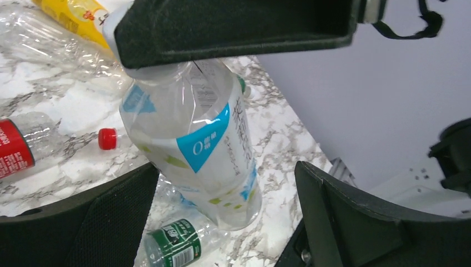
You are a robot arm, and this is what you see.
Tool tip moves 40 mm along its heading. Still short of the bottle at <30, 136> afterwards?
(1) No (2) Yes

(2) Yes

How far is the bottle at <30, 136> laterally from where the fingertips are?
(1) 229 mm left (2) 229 mm right

(1) 229 mm left

